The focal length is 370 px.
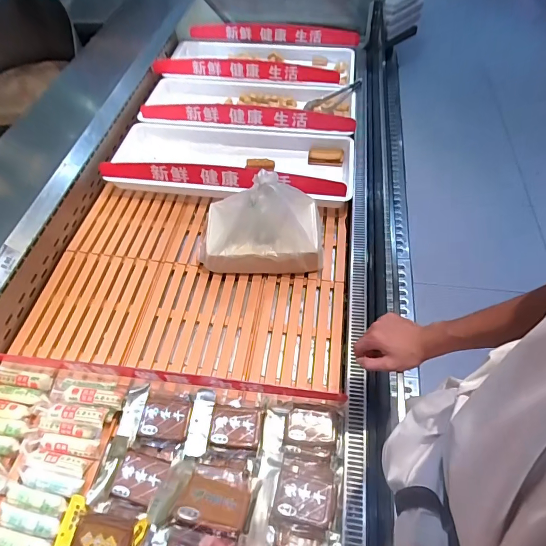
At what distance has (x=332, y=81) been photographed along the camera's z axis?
1448 millimetres

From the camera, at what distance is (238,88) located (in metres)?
1.464

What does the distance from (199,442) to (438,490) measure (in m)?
0.486

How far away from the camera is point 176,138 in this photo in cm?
131.7

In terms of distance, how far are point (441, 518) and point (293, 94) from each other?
1.433 metres

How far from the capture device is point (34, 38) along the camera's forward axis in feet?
4.059

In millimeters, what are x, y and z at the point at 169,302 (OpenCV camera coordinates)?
(-281, 78, 1008)

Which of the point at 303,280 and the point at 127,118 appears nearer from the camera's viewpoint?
the point at 303,280

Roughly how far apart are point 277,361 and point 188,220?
52.2cm

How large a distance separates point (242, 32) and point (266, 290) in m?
1.221

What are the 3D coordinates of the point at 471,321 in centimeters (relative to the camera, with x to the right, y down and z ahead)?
(28.9, 7.1, 54.5)

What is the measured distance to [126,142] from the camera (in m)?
1.314

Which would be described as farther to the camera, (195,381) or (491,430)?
(195,381)

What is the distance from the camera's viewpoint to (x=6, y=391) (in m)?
0.826

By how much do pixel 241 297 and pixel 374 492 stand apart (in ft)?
1.746

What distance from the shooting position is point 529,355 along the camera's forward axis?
27.6 centimetres

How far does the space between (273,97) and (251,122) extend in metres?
0.251

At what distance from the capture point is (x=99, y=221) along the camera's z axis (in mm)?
1168

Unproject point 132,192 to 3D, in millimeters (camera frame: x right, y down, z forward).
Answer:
(-460, -263, 1211)

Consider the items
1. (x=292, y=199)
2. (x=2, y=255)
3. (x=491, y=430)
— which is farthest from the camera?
(x=292, y=199)

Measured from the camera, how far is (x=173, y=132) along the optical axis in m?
1.304

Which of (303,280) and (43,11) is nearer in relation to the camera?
(303,280)

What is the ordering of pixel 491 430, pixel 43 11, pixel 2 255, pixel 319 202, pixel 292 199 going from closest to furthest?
pixel 491 430 → pixel 2 255 → pixel 292 199 → pixel 319 202 → pixel 43 11
